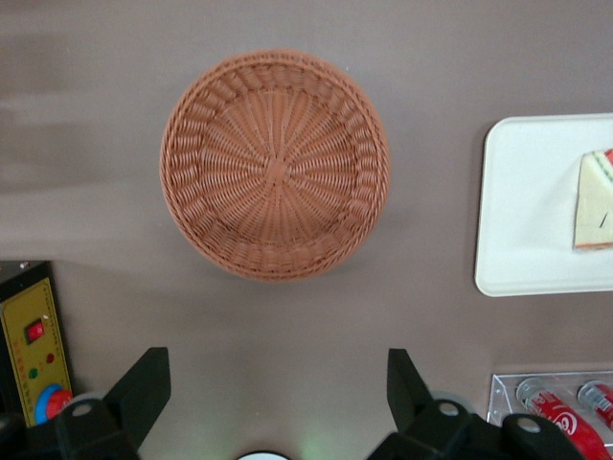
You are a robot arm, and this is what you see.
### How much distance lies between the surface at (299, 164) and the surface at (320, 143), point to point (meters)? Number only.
0.040

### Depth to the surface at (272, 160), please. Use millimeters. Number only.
509

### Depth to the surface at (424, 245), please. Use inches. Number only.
22.1

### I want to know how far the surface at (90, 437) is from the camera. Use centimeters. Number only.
9.2

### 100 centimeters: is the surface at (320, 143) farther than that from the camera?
No

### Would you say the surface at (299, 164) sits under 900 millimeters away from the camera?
Yes

